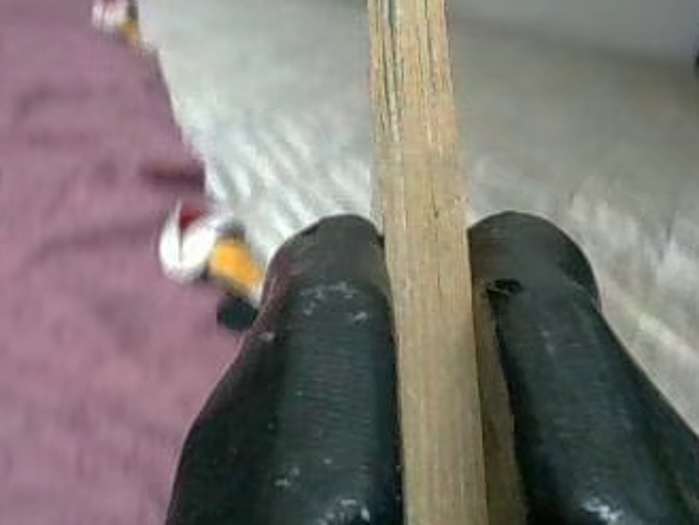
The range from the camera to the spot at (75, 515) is 251 millimetres.
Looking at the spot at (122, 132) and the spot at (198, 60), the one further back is the spot at (198, 60).
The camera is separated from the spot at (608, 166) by 943 millimetres.
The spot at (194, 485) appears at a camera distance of 64 millimetres.
